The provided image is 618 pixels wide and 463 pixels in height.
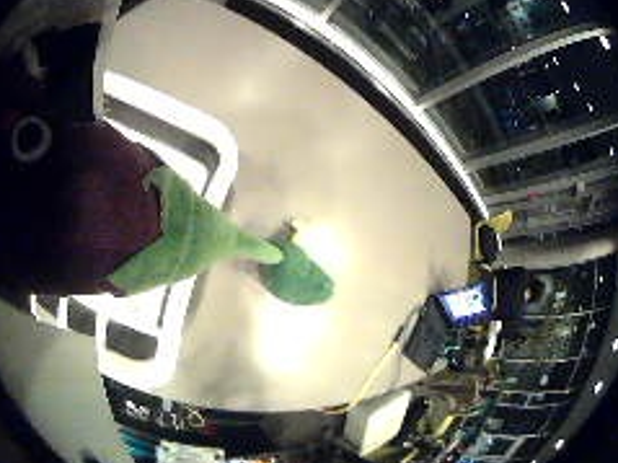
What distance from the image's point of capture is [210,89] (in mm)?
319

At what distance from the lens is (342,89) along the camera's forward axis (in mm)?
517

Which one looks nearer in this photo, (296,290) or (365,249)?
(296,290)

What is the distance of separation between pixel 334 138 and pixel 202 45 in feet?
1.42

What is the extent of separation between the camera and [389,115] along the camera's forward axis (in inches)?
84.52

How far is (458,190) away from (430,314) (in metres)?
3.12

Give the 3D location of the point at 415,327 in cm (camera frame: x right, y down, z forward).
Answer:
(39.5, 37.0, 64.5)

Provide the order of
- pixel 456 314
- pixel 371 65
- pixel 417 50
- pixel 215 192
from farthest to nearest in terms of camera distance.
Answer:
pixel 417 50, pixel 371 65, pixel 456 314, pixel 215 192

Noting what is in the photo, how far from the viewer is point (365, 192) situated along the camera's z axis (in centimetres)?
53.2

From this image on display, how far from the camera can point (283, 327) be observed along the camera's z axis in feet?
1.29

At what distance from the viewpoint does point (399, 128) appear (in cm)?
226.1

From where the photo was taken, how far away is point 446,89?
1278mm

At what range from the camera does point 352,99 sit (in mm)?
537

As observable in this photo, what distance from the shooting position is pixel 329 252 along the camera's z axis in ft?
1.50

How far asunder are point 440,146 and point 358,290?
6.904 ft

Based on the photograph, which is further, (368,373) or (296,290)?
(368,373)

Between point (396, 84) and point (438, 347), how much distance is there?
2079 mm

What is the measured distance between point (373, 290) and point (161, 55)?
0.81 m

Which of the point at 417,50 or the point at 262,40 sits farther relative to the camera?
the point at 417,50

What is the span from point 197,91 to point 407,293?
0.83 m

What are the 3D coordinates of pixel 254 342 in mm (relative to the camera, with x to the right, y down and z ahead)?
(-107, 229, 362)

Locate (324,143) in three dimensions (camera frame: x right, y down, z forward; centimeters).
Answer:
(4.1, -22.5, 46.7)

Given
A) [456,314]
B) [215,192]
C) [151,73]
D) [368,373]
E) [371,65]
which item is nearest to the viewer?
[215,192]
